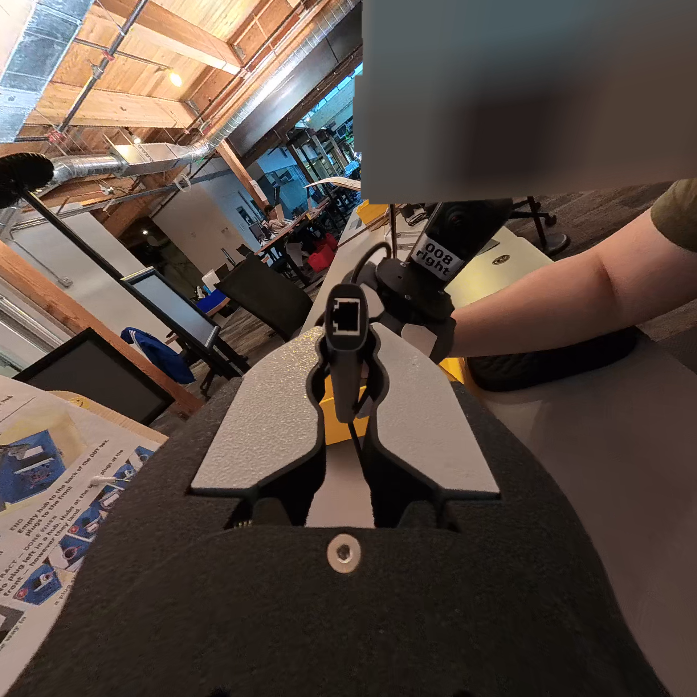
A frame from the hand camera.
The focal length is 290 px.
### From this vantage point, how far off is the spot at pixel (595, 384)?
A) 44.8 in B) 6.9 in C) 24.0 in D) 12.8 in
D

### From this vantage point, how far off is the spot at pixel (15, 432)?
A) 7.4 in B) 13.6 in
B

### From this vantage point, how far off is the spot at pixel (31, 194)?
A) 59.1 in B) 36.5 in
A

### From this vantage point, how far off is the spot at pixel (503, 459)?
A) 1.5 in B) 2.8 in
B

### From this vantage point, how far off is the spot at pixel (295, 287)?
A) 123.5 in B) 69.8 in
B

